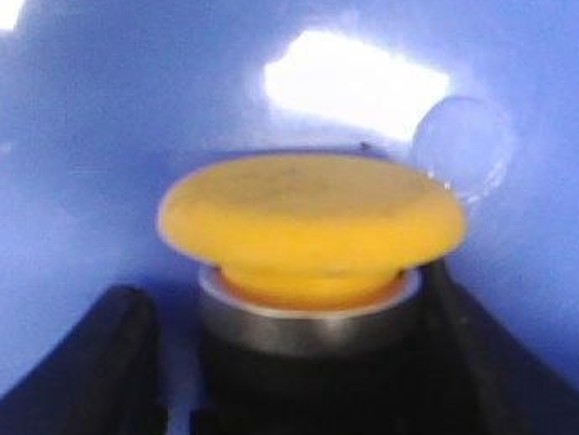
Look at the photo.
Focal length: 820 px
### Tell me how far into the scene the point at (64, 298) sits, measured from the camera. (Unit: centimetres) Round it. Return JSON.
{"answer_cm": 13}

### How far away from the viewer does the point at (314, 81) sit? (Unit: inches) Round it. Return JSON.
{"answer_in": 5}

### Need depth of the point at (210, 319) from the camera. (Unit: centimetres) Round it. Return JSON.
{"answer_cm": 11}

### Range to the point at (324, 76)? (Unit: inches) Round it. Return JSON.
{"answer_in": 5}

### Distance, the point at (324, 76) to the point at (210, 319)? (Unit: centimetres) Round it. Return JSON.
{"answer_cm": 4}

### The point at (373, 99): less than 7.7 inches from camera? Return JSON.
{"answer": true}

